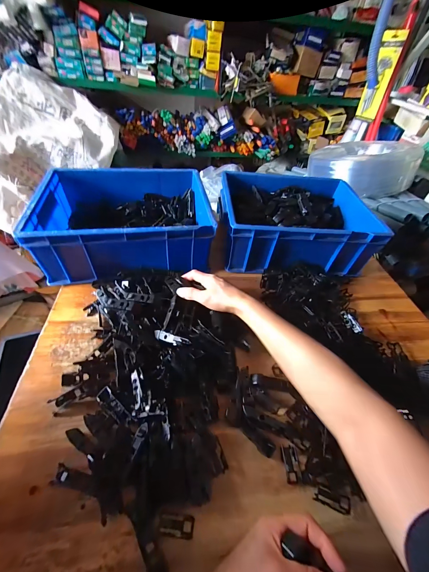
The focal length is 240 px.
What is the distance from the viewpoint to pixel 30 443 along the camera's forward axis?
0.979ft

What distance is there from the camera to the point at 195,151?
5.562 feet

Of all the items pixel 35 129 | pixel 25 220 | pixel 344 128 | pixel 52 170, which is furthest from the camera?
pixel 344 128

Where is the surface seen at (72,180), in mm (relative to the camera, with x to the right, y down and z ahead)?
(-339, -253, 574)

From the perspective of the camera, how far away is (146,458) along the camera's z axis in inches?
11.32

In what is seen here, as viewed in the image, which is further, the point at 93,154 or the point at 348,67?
the point at 348,67

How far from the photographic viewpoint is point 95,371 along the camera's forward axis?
14.21 inches

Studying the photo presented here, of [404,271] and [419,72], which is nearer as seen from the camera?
[404,271]

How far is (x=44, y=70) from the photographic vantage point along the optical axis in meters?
1.31

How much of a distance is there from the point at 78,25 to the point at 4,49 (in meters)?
0.39

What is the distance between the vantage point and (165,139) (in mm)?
1644

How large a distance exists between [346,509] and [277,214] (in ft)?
1.72

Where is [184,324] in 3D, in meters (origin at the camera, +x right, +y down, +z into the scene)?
(-0.050, 0.064, 0.395)

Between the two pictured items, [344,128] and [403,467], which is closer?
[403,467]

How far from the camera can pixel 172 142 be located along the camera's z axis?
1.66 meters

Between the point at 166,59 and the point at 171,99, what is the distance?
0.36 meters

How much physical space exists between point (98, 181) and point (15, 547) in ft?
2.03

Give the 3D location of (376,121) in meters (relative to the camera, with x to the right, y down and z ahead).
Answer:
(0.652, -0.661, 0.966)

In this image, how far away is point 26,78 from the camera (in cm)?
120.5

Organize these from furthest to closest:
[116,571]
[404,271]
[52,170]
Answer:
[404,271]
[52,170]
[116,571]

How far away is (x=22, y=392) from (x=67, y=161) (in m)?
1.24

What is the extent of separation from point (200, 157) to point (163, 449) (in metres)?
1.93

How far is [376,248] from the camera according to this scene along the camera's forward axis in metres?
0.51
